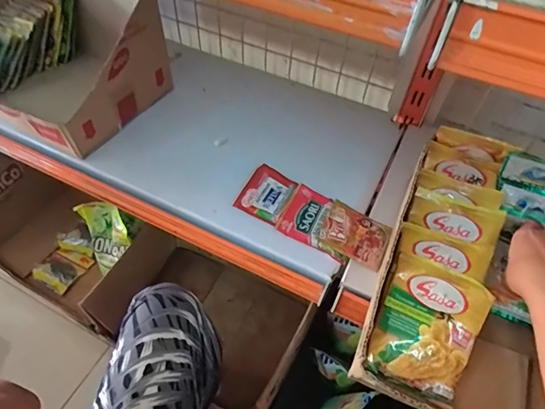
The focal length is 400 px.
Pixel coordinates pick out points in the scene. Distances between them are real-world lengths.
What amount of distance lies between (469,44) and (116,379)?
1.659 ft

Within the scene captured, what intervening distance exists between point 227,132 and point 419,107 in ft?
1.039

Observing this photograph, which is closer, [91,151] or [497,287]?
[497,287]

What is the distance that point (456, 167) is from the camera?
0.505m

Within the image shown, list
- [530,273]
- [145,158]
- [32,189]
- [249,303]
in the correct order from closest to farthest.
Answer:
[530,273], [145,158], [249,303], [32,189]

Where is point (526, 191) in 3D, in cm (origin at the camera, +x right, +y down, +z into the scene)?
(30.8, -1.6, 48.0)

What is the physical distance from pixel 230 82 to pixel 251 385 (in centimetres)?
59.3

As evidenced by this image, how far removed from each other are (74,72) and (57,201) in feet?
1.390

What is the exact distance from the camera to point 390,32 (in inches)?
8.59

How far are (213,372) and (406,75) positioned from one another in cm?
55.5

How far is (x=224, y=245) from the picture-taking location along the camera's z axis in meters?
0.534

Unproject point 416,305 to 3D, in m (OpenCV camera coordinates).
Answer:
(0.153, 0.106, 0.418)

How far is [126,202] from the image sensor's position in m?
0.603

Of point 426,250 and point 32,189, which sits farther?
point 32,189

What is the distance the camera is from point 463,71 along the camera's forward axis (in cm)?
21.9

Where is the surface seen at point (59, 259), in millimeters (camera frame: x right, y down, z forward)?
(-536, 138, 1000)

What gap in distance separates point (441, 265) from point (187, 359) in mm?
341

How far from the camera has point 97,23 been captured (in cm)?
73.7

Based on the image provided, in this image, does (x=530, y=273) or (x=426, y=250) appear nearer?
(x=530, y=273)

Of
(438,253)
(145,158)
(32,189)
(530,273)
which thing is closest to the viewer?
(530,273)

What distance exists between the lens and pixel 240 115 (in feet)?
2.171

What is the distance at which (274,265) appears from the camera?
510 millimetres

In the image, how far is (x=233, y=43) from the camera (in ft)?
2.787
